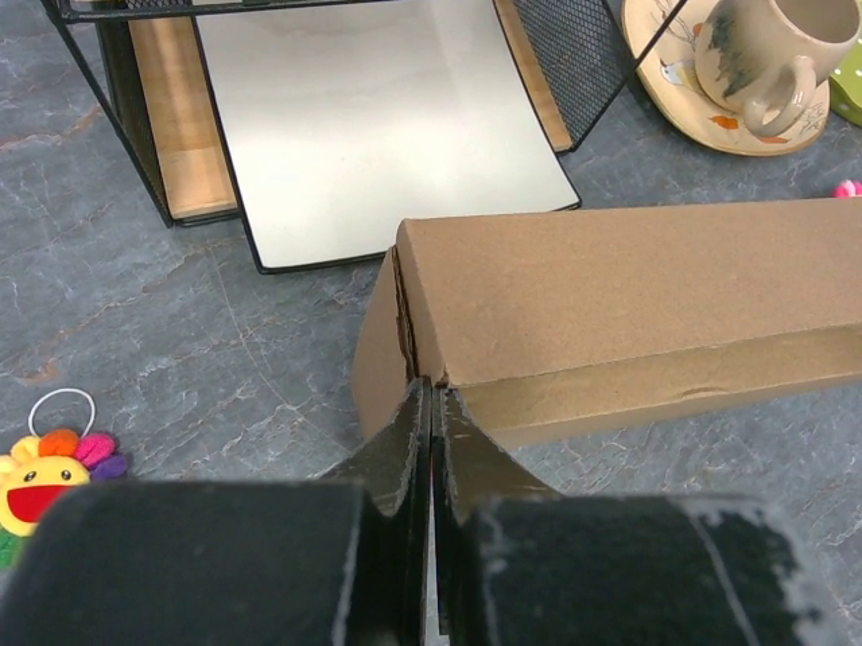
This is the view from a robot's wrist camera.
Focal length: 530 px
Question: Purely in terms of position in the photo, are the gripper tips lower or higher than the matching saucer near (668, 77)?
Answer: Lower.

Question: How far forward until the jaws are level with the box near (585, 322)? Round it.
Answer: 2 centimeters.

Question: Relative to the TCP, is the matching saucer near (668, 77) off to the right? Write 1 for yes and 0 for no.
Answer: 1

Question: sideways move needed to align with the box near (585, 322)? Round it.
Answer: Right by 4 centimeters.

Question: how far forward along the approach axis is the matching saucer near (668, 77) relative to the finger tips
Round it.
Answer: 37 centimeters.

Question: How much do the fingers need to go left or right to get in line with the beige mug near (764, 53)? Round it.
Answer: Right by 24 centimeters.

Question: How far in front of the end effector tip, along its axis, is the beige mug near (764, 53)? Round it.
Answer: 31 centimeters.

